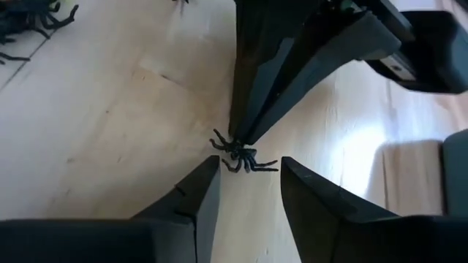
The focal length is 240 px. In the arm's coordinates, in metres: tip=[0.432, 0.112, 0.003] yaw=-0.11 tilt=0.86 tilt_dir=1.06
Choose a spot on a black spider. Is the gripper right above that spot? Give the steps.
Black spider: at (243, 154)
Where the gripper would land: (246, 173)
Error right in the picture ≈ -0.004 m
Error up in the picture ≈ 0.009 m
Picture right, in the arm's axes = (cos(yaw), sin(yaw)) = (cos(-0.11), sin(-0.11)) = (0.994, -0.110)
Picture up, in the arm's axes = (-sin(yaw), cos(yaw)) = (0.110, 0.994)
Move = error right × picture right + error up × picture up = -0.004 × (0.994, -0.110) + 0.009 × (0.110, 0.994) = (-0.003, 0.009) m
Goal = tip + move = (0.432, 0.112) + (-0.003, 0.009) = (0.429, 0.121) m
Distance to move = √((-0.003)² + 0.009²) = 0.009 m
Lined up (within 0.02 m)? 0.009 < 0.02, so yes
